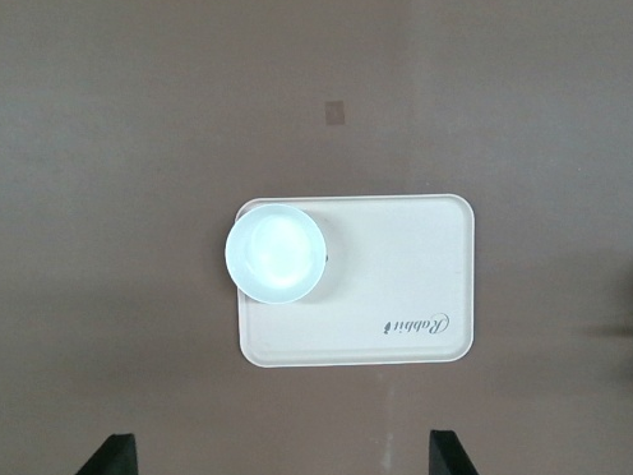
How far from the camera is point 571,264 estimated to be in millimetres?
649

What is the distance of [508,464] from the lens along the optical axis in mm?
663

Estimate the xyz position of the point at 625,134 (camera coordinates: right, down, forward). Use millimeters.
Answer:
(400, -132, 638)

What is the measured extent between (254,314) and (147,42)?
367 millimetres

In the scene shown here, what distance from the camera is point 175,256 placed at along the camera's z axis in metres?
0.637

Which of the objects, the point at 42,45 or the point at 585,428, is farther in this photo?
the point at 585,428

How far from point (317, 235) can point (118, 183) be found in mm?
264

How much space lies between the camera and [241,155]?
2.070ft

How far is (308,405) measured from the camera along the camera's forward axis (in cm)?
65.3

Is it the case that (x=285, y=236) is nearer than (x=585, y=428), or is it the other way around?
(x=285, y=236)

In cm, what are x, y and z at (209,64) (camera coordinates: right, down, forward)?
(-13.3, -21.5, 62.3)

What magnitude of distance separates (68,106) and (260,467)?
1.748 ft

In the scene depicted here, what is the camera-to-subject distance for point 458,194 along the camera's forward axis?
639 mm

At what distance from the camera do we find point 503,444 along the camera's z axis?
26.05 inches

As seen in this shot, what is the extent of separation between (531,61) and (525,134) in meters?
0.091

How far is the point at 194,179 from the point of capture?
0.632 m

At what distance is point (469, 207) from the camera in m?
0.638

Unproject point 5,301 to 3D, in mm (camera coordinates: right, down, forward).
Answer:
(-405, 84, 637)

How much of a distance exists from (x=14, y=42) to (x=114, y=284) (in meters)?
0.323

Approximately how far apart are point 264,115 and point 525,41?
13.44 inches
